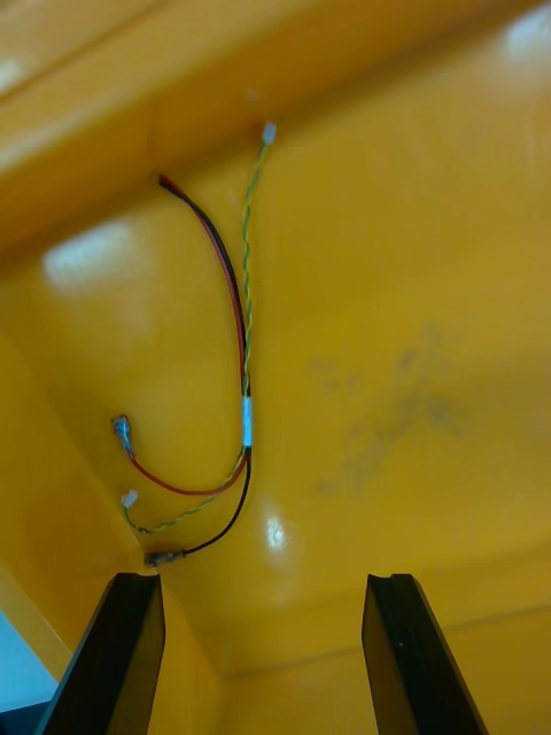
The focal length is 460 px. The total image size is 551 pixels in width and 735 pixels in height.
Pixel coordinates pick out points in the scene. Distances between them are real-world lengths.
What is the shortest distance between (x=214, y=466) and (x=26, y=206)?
13.5 cm

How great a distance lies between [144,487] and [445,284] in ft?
0.557

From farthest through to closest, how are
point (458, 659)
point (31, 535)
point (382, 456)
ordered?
point (458, 659)
point (382, 456)
point (31, 535)

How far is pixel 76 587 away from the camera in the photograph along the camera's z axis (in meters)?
0.196

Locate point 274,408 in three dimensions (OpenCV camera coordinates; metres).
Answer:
(0.004, 0.019, 0.207)

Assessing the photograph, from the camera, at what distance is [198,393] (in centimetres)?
20.7

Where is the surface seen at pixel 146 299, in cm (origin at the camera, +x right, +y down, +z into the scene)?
(-5.1, -2.9, 19.4)

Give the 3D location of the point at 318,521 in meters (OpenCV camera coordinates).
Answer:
(0.026, 0.077, 0.226)

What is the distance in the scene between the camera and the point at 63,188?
0.152 metres

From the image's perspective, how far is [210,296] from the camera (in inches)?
7.54

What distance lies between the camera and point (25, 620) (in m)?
0.177

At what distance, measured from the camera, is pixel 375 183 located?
171 mm

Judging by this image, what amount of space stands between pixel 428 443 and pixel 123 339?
145mm

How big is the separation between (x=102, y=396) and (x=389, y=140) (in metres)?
0.163

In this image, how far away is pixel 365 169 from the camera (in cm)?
17.0

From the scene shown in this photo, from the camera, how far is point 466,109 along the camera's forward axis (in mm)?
160

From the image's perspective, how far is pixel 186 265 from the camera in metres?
0.188

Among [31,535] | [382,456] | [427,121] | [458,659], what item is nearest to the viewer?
[427,121]

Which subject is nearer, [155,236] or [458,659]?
[155,236]

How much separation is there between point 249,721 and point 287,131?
0.289 m

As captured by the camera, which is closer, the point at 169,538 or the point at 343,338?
the point at 343,338

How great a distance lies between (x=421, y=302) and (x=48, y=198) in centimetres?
14.5

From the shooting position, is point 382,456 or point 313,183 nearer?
point 313,183
